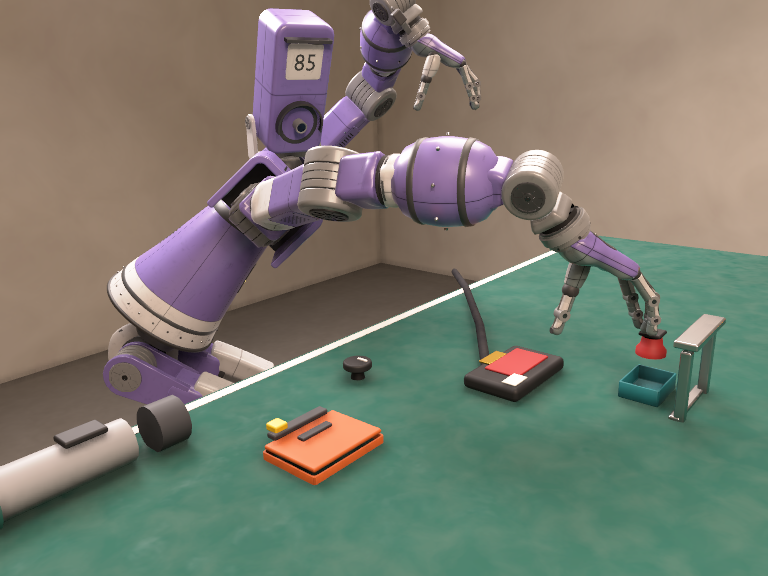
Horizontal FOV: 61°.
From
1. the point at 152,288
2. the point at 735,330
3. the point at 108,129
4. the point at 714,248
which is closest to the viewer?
the point at 735,330

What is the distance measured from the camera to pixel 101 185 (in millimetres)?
3016

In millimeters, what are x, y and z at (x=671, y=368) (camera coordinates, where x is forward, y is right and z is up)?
(992, 440, -123)

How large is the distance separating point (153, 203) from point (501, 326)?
2507 mm

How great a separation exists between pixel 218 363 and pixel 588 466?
40.30 inches

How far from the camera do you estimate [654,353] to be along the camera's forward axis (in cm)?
87.8

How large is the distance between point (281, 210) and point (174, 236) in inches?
17.52

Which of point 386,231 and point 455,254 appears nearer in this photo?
point 455,254

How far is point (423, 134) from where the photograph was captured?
13.668ft

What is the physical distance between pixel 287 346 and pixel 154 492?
8.068ft

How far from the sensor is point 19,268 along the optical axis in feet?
9.196

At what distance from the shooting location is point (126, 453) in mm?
744

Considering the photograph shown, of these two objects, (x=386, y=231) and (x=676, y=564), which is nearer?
(x=676, y=564)

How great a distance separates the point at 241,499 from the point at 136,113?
2.806m

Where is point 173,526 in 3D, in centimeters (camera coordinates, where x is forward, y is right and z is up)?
(65.6, -21.3, -24.1)

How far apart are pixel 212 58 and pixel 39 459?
303.6 cm

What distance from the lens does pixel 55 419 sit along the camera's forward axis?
249.6 centimetres

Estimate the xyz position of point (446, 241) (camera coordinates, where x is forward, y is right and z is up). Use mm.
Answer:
(4248, 409, 304)

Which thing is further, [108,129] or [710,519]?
[108,129]

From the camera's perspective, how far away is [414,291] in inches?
156.72

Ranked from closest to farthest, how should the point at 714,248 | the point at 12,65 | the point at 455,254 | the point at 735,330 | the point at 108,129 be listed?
the point at 735,330 → the point at 12,65 → the point at 108,129 → the point at 714,248 → the point at 455,254

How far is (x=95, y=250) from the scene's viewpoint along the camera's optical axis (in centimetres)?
304.7

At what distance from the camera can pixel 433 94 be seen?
404.6 cm
